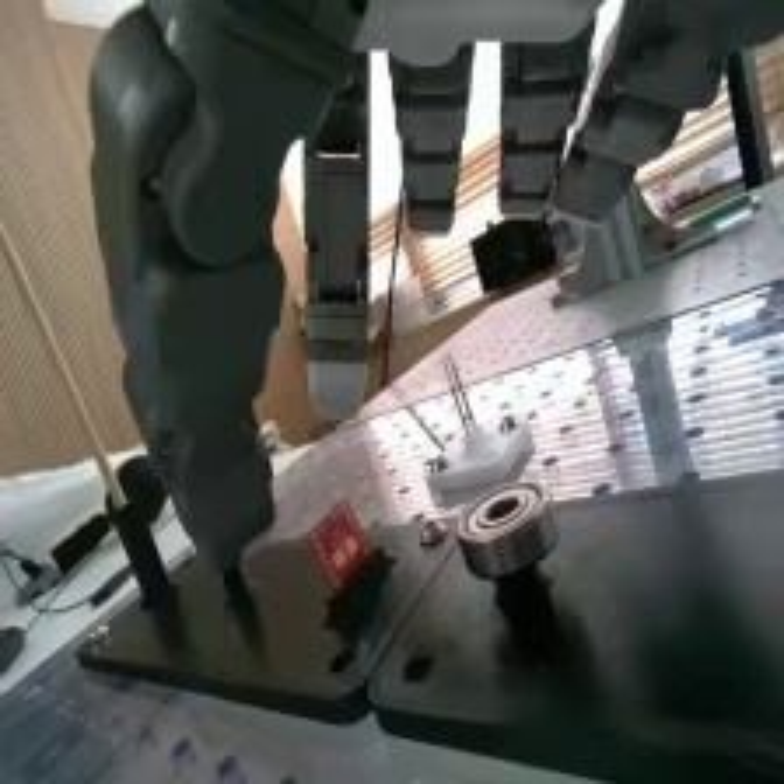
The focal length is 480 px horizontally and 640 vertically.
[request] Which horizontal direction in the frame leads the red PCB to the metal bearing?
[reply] right
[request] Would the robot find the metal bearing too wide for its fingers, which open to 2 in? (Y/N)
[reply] N
